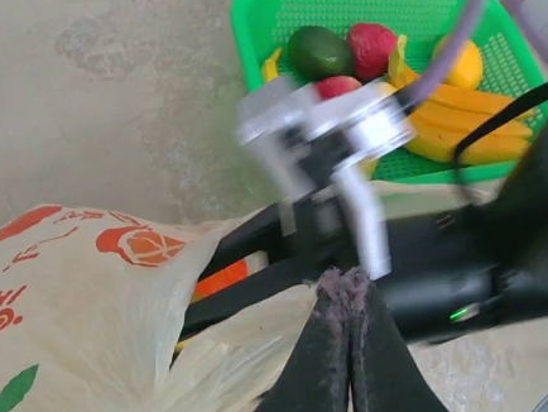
(1) If the camera had to face the yellow fruit at (x=465, y=75) squarely, which way would it rotate, left or right?
1: left 2: right
Solution: 2
(2) Were the photo reflected across its horizontal midline, where would the yellow fruit at (x=465, y=75) end up, right or left?
1: left 2: right
Solution: 2
